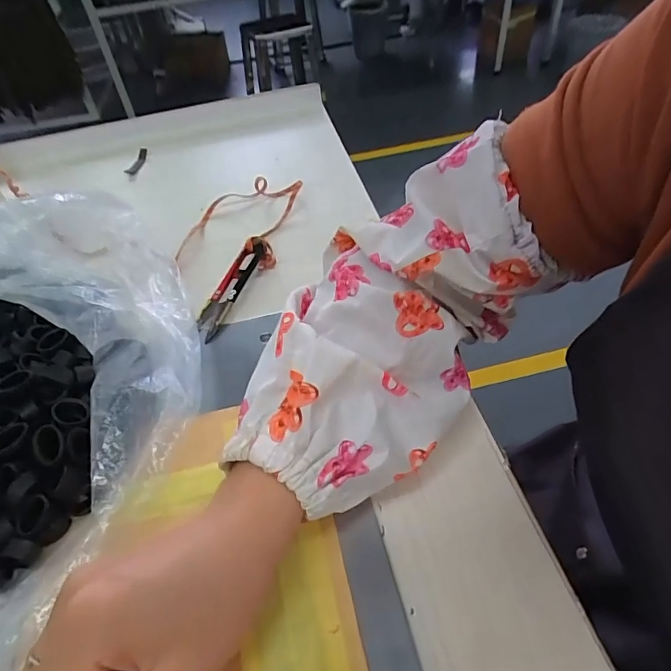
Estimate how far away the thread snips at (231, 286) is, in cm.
37.0
